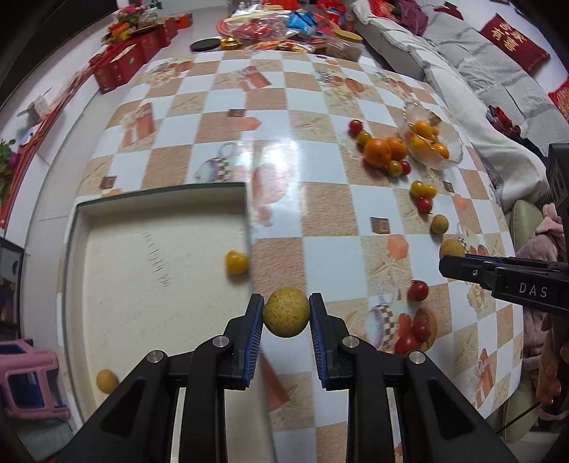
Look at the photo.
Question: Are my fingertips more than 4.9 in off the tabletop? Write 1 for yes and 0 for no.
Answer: 0

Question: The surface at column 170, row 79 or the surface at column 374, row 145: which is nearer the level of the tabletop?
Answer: The surface at column 170, row 79

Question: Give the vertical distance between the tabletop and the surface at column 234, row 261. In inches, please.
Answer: Approx. 0.7 in

